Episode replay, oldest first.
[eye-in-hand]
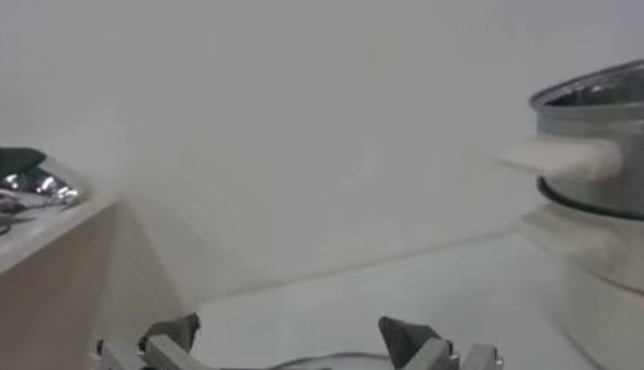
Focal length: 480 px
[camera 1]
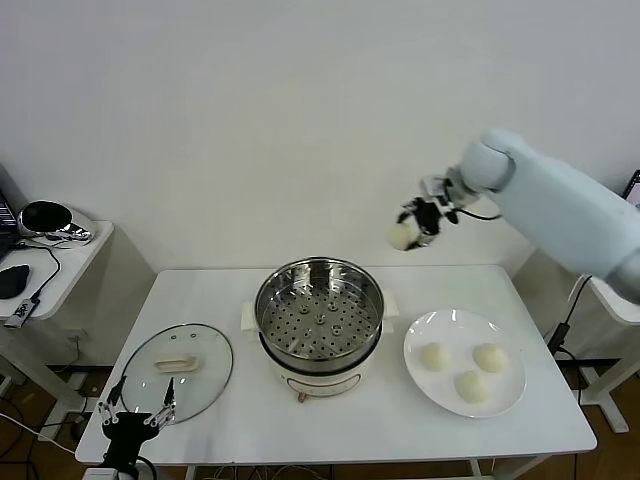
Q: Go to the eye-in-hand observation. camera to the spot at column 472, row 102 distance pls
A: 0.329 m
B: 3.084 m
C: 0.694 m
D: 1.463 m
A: C
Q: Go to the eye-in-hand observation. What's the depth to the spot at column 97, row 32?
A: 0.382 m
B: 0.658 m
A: B
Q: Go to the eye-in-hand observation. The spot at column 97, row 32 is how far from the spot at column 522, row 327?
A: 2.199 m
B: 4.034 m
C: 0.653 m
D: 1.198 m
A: C
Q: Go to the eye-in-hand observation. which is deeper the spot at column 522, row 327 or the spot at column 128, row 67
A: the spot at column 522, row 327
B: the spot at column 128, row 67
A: B
